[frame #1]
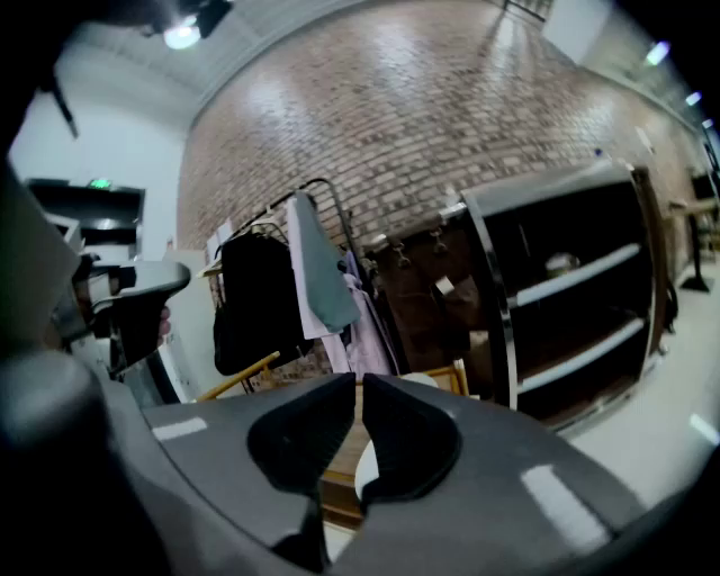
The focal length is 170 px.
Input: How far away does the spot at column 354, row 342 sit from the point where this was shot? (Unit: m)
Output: 0.589 meters
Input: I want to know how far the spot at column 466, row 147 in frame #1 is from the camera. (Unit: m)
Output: 0.702 meters
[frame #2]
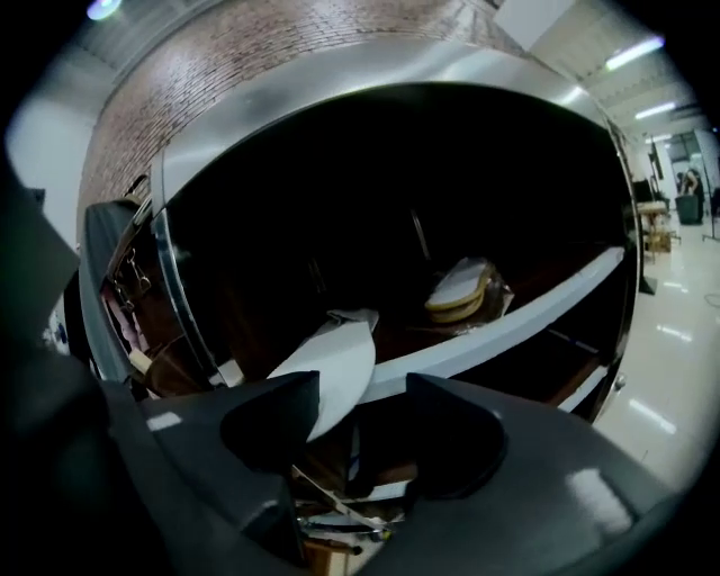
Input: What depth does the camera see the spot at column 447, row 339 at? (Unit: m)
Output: 0.158 meters
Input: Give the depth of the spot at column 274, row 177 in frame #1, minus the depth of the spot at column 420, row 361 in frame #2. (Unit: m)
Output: 0.908 meters
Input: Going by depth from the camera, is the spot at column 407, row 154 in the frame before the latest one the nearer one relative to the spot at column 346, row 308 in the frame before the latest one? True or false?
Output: false
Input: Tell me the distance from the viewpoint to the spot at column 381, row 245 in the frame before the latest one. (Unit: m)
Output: 0.466 meters
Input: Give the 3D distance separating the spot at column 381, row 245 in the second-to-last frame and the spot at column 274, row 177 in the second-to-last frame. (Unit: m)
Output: 1.157 meters
